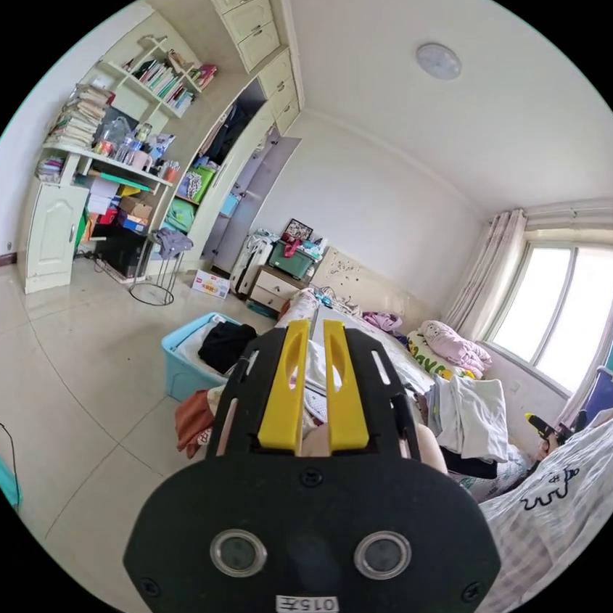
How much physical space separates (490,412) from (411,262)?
256.0 centimetres

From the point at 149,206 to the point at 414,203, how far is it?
3.298 meters

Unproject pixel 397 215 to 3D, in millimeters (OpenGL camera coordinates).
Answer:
(1307, 1342, -2614)

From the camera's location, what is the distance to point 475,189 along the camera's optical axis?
209.2cm

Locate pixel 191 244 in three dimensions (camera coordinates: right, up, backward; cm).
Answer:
(-96.8, 52.4, -153.3)

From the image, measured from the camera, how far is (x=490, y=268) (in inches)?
78.74

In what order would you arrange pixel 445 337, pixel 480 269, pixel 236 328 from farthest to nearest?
pixel 480 269 > pixel 445 337 > pixel 236 328

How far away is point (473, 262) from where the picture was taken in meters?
2.441

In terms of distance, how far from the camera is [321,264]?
109.68 inches

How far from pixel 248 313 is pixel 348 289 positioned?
54.66 inches

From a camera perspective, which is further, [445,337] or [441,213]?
[441,213]

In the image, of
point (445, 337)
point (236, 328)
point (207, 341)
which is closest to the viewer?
point (207, 341)

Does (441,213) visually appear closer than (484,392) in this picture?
No

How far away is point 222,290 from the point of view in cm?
223.8

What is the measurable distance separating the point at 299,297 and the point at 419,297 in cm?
190.7

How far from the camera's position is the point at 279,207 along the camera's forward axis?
272.2 centimetres

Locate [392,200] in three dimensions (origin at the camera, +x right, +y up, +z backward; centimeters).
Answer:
(121.9, 155.4, -258.1)

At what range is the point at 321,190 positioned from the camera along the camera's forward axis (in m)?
2.638

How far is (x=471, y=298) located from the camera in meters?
2.173

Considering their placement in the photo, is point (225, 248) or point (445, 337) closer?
point (445, 337)

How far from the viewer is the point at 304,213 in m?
2.721

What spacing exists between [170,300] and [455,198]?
405.5cm

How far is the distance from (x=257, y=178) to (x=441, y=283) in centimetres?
319.3
